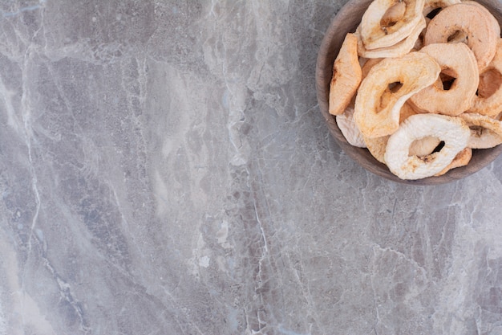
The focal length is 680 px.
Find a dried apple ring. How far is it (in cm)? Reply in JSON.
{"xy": [391, 91], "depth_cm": 43.4}
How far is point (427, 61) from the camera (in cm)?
40.7
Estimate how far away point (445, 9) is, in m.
0.42
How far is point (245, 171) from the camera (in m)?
0.49
